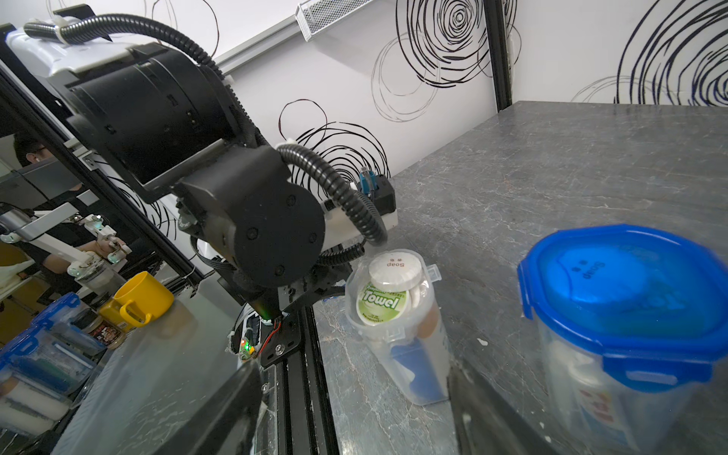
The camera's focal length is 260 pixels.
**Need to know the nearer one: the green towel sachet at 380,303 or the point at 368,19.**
It looks like the green towel sachet at 380,303 is nearer.

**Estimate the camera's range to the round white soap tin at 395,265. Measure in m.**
Somewhere near 0.214 m.

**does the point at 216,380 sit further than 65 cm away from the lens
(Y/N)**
N

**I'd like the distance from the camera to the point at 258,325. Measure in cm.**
44.0 cm.

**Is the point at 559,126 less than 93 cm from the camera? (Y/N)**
Y

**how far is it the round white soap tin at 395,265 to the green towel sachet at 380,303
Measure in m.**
Approximately 0.032 m.

